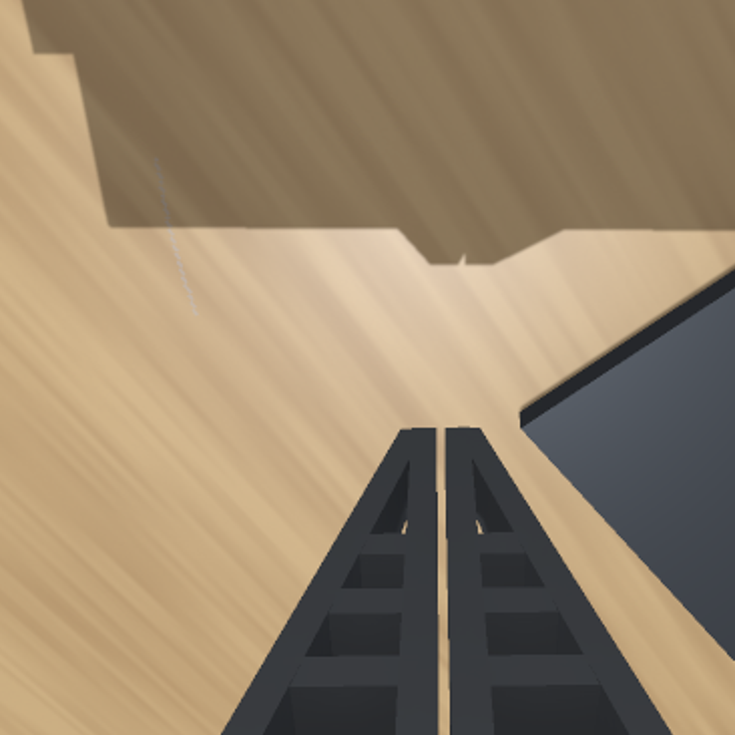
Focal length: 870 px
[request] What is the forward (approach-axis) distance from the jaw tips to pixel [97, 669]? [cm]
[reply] approximately 5.0 cm
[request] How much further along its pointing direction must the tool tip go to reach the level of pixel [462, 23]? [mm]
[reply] approximately 45 mm
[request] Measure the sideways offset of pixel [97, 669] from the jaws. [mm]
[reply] left: 81 mm
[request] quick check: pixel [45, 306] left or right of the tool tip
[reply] left
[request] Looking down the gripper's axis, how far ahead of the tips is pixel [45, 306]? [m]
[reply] approximately 0.049 m
